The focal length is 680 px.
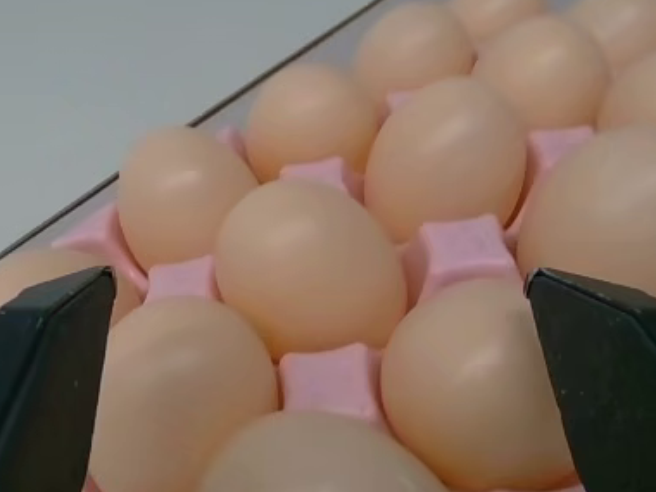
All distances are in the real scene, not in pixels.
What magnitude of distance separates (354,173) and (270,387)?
7.0 cm

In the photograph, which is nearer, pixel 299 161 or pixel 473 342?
pixel 473 342

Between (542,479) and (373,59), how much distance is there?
0.138 meters

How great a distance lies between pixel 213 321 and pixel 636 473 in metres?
0.072

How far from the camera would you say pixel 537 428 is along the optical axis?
0.368 ft

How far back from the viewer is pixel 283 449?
4.11 inches

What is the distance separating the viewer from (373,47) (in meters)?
0.212

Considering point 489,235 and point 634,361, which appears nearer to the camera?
point 634,361

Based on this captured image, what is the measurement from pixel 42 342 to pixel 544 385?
0.262 ft

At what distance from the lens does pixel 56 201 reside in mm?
237

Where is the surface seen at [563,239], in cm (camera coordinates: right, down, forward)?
(4.7, -0.1, 14.1)

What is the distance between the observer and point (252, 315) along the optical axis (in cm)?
13.3

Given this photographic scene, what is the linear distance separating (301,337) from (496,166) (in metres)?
0.062

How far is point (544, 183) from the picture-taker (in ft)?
0.500

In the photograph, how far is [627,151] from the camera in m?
0.142

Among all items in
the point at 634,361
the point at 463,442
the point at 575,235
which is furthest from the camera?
the point at 575,235

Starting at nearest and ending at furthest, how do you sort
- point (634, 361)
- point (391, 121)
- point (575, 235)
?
point (634, 361), point (575, 235), point (391, 121)

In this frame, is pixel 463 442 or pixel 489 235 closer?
pixel 463 442

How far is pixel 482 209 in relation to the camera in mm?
158

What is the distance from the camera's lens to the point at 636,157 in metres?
0.140

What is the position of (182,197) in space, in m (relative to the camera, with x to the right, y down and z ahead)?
(-0.034, -0.011, 0.157)

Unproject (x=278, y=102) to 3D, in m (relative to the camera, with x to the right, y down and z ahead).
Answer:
(-0.013, -0.038, 0.181)

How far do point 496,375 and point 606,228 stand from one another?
0.042 m
